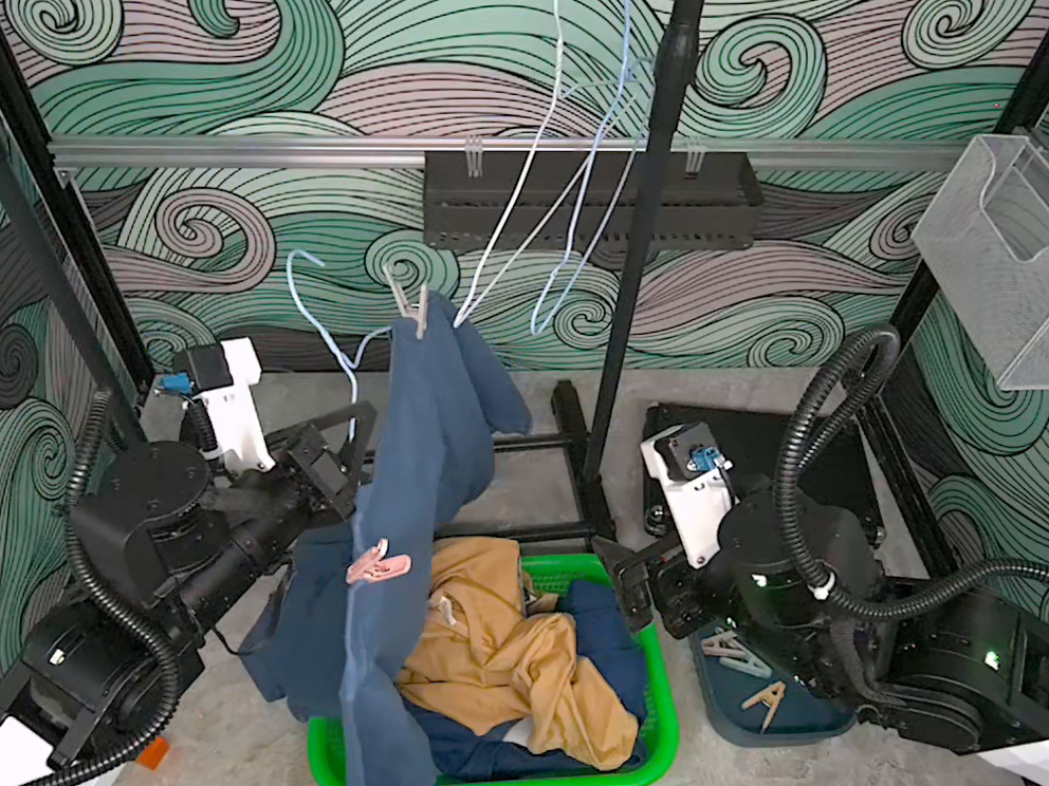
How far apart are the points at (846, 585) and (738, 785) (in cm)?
54.1
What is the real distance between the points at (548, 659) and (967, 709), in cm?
43.1
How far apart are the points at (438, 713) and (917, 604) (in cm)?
55.3
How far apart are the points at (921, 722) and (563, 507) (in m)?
0.704
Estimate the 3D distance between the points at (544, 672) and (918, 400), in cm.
78.9
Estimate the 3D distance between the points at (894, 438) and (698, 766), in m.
0.667
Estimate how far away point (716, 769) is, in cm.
84.7
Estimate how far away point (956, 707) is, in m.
0.384
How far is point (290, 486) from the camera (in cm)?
50.9
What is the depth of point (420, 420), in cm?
68.6
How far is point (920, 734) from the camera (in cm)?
40.0
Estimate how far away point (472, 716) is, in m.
0.828
